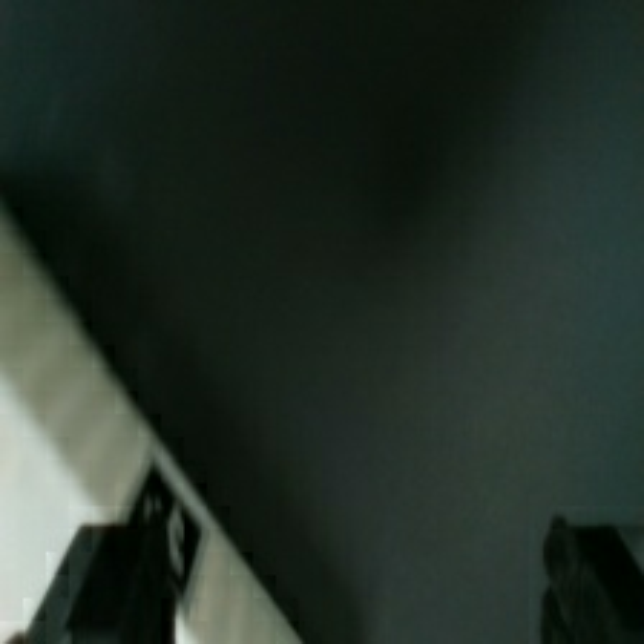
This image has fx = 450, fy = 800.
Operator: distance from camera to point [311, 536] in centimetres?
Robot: 15.5
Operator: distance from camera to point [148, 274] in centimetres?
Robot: 14.1
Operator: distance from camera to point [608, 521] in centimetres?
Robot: 15.2
